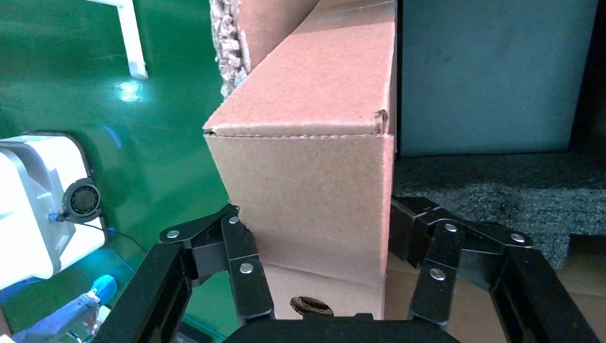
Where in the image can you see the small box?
[308,172]

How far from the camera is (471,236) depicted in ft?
0.394

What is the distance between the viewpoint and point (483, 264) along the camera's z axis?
114mm
